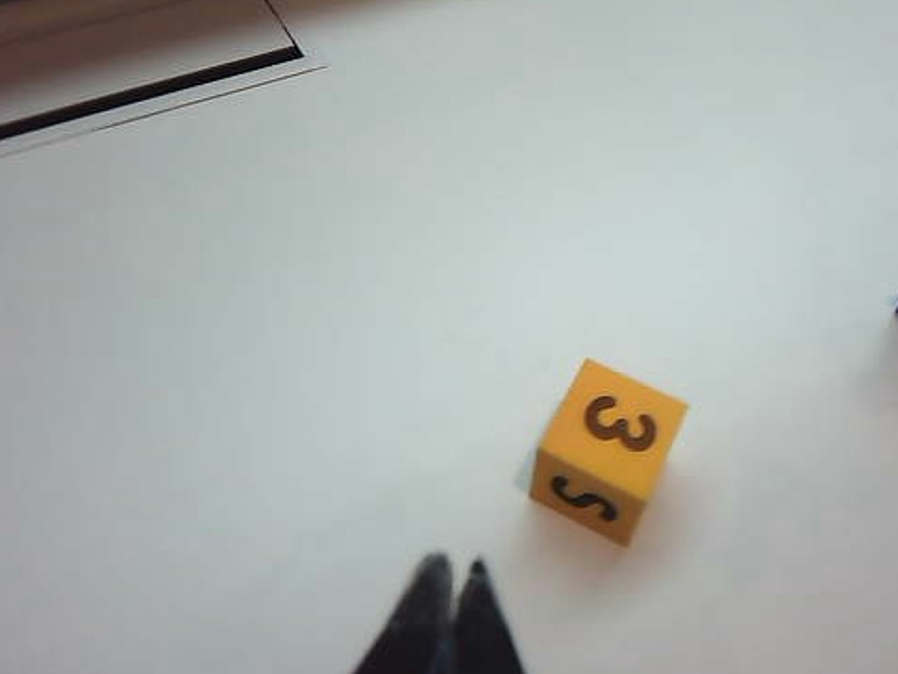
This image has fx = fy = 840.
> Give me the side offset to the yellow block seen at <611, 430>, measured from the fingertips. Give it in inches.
1.5 inches right
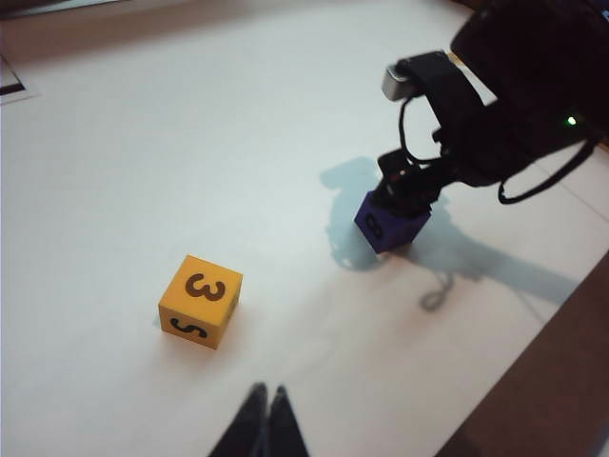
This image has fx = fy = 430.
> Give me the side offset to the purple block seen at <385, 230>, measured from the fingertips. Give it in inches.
3.2 inches right
